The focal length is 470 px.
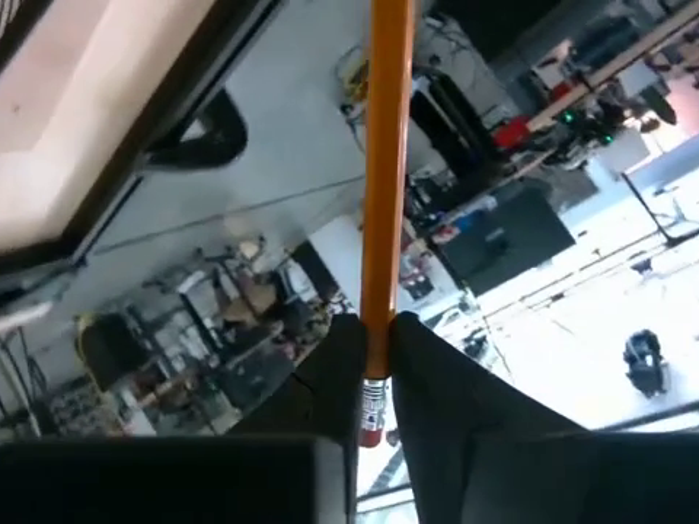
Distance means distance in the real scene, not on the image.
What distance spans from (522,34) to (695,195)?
2.245 metres

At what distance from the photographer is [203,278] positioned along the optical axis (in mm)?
4206

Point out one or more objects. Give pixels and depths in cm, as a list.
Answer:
- wooden table (51,102): 22.4 cm
- orange pencil (386,175): 9.0 cm

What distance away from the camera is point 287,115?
263.9 cm

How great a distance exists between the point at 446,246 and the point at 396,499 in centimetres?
182.1

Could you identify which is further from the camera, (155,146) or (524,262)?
(524,262)

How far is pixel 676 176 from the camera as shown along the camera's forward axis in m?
3.337

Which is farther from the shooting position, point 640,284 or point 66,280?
point 640,284

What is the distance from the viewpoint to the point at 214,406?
13.607 ft

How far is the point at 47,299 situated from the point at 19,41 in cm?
26.8

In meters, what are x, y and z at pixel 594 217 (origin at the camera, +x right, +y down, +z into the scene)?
(1.974, -0.358, 3.832)

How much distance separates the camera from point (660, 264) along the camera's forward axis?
11.898ft

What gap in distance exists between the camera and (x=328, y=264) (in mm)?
5429

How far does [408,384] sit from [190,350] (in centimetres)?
424.3

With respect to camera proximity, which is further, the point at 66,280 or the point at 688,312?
the point at 688,312

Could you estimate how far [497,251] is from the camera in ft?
9.314

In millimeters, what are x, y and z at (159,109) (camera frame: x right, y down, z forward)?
(-110, -88, 271)

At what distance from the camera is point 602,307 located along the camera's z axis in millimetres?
3966
